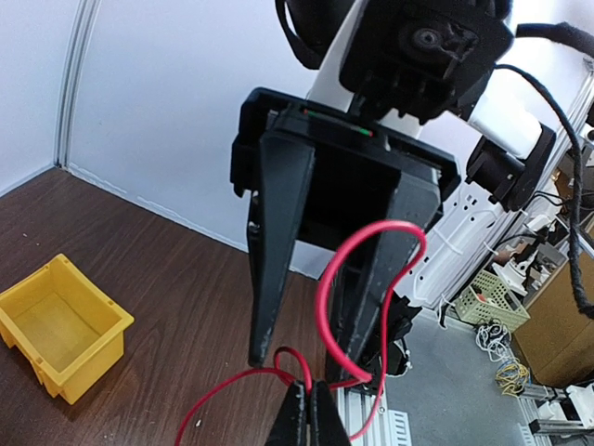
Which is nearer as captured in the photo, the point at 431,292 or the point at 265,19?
the point at 431,292

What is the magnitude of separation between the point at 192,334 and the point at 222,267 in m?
0.166

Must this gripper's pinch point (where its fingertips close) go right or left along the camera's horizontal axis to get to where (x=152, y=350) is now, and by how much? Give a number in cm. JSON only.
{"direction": "left", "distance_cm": 20.3}

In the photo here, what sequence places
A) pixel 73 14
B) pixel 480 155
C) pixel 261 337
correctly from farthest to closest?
1. pixel 73 14
2. pixel 480 155
3. pixel 261 337

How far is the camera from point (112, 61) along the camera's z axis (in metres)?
0.498

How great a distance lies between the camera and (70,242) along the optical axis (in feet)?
1.392

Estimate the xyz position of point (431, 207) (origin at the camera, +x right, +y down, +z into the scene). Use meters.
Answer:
(0.048, -0.009, 0.112)

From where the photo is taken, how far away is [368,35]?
67mm

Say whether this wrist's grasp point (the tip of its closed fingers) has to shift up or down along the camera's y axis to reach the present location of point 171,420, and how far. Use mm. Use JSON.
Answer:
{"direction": "down", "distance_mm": 165}

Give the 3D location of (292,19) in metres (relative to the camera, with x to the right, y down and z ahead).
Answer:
(-0.007, -0.121, 0.150)

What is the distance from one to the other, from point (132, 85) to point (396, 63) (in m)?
0.641

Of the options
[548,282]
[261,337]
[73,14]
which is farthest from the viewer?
[548,282]

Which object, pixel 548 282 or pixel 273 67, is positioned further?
pixel 548 282

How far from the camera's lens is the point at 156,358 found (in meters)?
0.354

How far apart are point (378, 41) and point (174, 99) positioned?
0.586 metres

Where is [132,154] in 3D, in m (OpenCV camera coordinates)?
(-0.376, -0.169, 0.596)

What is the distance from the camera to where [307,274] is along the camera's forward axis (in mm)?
709

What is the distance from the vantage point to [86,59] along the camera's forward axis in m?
0.490

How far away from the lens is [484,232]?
1.262ft

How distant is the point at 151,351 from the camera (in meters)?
0.359

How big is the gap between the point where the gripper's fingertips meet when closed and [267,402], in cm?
33.3

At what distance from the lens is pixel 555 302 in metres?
2.274

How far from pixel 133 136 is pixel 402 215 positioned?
2.124 feet

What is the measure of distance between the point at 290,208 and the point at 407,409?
0.489 m

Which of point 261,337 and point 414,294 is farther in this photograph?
point 414,294

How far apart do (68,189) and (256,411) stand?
1.838 ft

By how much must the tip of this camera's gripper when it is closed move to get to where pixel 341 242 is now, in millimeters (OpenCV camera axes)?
(16, -48, 59)
